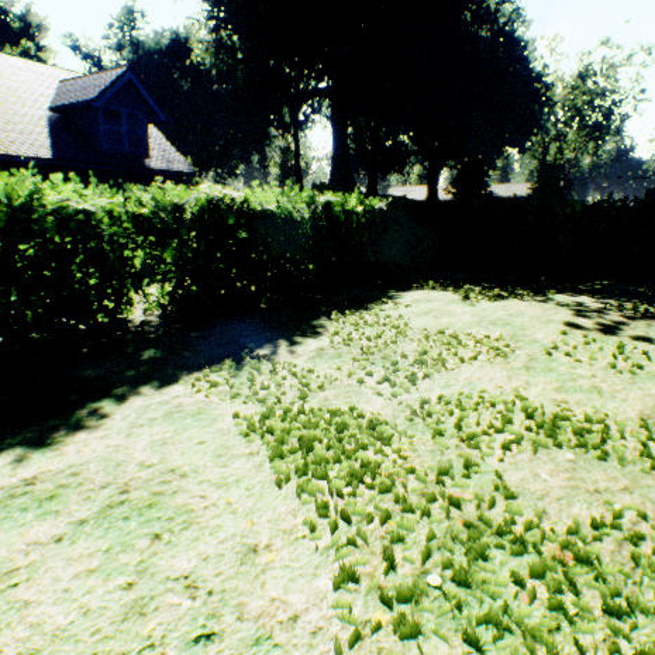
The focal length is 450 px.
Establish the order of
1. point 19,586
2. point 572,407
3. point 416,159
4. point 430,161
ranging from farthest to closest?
point 416,159 → point 430,161 → point 572,407 → point 19,586

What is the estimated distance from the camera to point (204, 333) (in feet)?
24.1

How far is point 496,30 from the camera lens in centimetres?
4050

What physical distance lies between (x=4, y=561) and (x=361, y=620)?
6.84ft

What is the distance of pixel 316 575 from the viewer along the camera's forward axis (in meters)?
2.55

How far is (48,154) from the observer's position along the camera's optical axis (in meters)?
14.2

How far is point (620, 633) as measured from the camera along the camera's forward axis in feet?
7.45

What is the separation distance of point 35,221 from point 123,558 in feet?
13.2

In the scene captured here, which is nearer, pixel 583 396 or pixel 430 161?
pixel 583 396

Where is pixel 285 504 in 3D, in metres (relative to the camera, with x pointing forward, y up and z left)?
(3.15, -1.19, 0.28)

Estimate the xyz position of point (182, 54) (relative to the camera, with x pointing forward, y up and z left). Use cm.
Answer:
(5355, 3376, 1784)

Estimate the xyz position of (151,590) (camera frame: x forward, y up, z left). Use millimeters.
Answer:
(2524, -1385, 930)

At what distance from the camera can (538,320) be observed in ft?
26.7

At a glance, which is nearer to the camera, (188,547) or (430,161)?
(188,547)

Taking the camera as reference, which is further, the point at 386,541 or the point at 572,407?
the point at 572,407

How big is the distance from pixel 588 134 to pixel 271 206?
67629 millimetres

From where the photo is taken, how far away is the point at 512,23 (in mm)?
40274

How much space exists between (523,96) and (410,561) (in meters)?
57.7

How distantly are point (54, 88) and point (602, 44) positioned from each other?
60612mm

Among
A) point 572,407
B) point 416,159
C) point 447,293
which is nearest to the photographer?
point 572,407

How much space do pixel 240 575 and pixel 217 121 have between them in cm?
6315

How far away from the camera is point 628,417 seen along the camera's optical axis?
471 centimetres

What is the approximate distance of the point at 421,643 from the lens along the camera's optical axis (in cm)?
219
